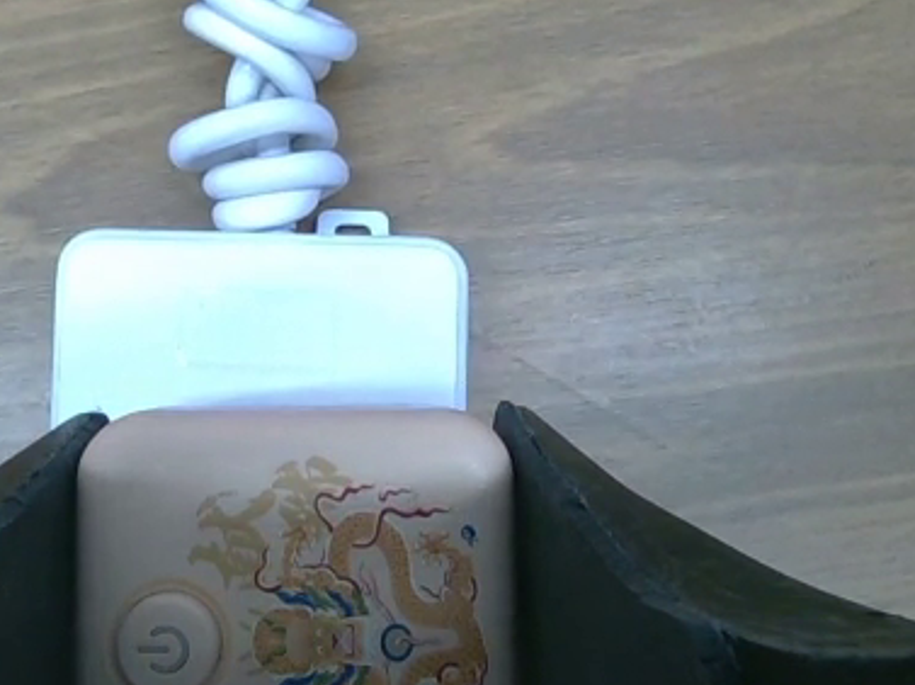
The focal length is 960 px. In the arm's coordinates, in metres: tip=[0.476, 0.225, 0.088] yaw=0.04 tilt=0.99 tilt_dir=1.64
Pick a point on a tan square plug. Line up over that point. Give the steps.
Tan square plug: pixel (297, 674)
Going straight down, the gripper lands at: (303, 434)
Error right in the picture ≈ 0.002 m
Error up in the picture ≈ -0.028 m
Picture right, in the arm's axes = (cos(yaw), sin(yaw)) = (cos(0.04), sin(0.04)) = (0.999, 0.040)
Picture up, in the arm's axes = (-sin(yaw), cos(yaw)) = (-0.040, 0.999)
Move = error right * picture right + error up * picture up = 0.002 * (0.999, 0.040) + (-0.028) * (-0.040, 0.999) = (0.003, -0.028) m
Target = tip + move = (0.476, 0.225) + (0.003, -0.028) = (0.479, 0.197) m
Distance to move = sqrt(0.003^2 + (-0.028)^2) = 0.028 m
Already lined up (within 0.02 m)? 0.028 >= 0.02, so no
